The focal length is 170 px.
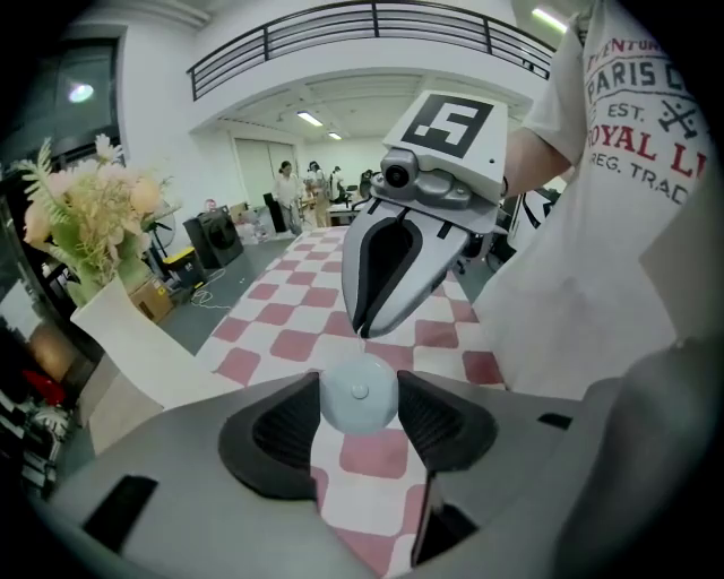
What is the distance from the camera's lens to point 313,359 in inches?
10.92

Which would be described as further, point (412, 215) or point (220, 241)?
point (220, 241)

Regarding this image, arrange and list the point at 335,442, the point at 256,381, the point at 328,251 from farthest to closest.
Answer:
the point at 328,251 → the point at 256,381 → the point at 335,442

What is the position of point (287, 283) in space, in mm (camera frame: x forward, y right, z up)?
(459, -197, 20)

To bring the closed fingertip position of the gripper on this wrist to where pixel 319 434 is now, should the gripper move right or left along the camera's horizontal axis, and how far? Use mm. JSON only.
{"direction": "left", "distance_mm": 59}

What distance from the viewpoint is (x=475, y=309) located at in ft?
1.107

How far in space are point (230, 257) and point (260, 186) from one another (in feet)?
8.440

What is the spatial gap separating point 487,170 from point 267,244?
130.76 inches

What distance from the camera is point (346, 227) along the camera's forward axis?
785 millimetres

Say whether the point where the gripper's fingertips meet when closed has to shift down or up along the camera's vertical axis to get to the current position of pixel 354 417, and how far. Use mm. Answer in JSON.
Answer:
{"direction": "down", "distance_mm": 20}

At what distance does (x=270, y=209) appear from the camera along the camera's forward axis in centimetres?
344.3

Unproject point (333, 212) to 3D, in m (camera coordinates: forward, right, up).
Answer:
(2.373, -0.369, 1.160)

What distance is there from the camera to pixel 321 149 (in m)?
4.692

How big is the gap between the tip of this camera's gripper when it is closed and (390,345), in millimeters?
194

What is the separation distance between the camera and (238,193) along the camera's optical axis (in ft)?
9.738

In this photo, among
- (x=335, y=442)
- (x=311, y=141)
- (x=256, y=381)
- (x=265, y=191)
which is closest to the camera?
(x=335, y=442)

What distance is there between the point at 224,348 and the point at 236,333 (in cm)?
4.4

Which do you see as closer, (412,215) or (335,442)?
(412,215)

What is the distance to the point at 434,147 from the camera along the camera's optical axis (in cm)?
8.6

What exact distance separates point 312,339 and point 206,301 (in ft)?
6.875

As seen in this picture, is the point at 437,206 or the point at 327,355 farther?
the point at 327,355

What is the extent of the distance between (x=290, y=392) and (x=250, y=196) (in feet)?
15.723

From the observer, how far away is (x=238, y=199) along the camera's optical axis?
3.006m

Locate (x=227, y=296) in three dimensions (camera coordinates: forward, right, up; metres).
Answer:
(1.643, -1.458, -0.072)

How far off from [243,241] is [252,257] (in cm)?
78.5

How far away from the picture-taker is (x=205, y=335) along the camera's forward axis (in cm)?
120.7

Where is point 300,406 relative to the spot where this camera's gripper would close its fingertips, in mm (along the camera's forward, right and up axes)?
(-40, -35, -2)
